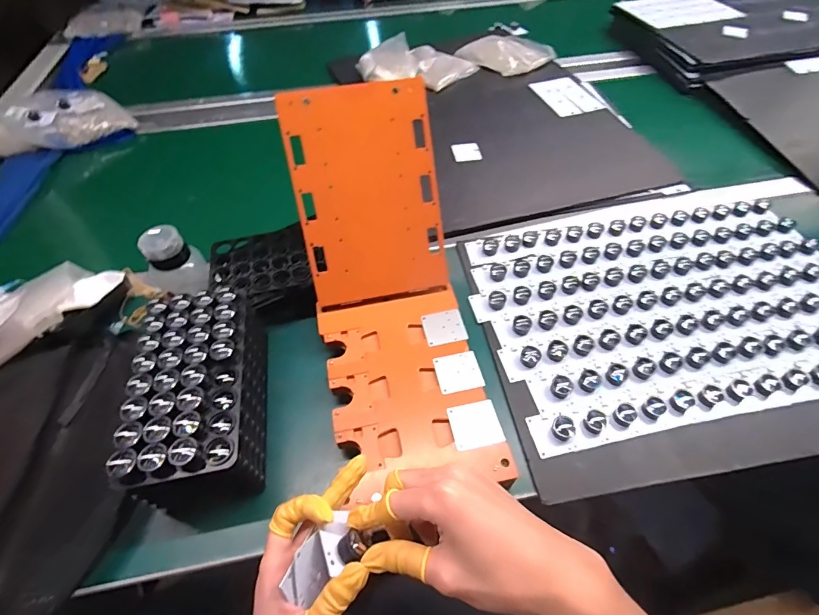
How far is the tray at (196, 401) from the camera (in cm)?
41.3
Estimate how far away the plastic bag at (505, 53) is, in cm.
95.0
